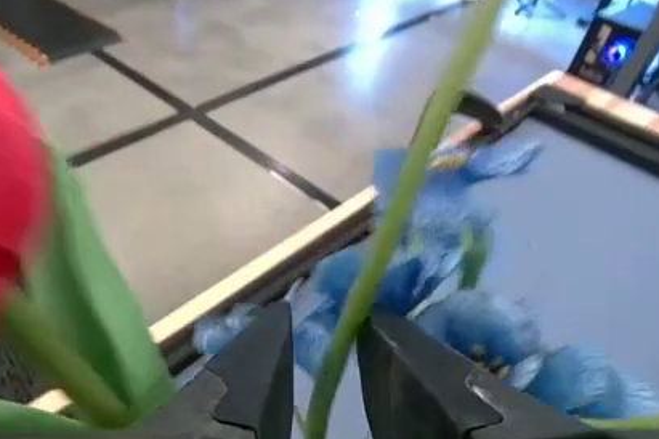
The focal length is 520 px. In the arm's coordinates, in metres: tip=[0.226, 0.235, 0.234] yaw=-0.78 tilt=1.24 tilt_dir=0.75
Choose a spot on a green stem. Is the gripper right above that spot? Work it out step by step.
Green stem: pixel (34, 337)
Where the gripper would land: below the picture
Gap right in the picture ≈ -0.052 m
Gap up in the picture ≈ -0.016 m (measured in the arm's xy plane; from this camera angle, the point appears above the landing spot)
Picture right, in the arm's axes = (cos(yaw), sin(yaw)) = (cos(-0.78), sin(-0.78)) = (0.711, -0.703)
Picture up, in the arm's axes = (-sin(yaw), cos(yaw)) = (0.703, 0.711)
Move = gap right · picture right + gap up · picture up = -0.052 · (0.711, -0.703) + (-0.016) · (0.703, 0.711) = (-0.048, 0.025) m
Goal = tip + move = (0.226, 0.235) + (-0.048, 0.025) = (0.178, 0.260) m
Length of the move = √((-0.048)² + 0.025²) = 0.054 m
Lined up (within 0.02 m)? 0.054 ≥ 0.02, so no
